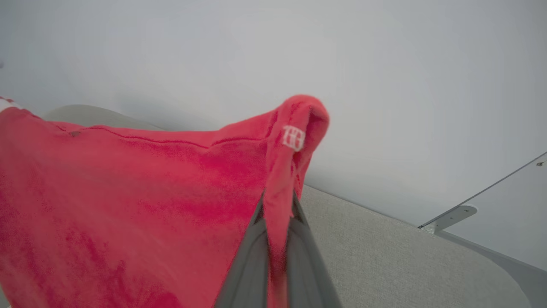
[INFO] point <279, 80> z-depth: 0.399 metres
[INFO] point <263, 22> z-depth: 0.323 metres
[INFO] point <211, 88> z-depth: 0.484 metres
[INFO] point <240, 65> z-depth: 0.404 metres
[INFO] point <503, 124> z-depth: 0.305 metres
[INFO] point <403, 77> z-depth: 0.311 metres
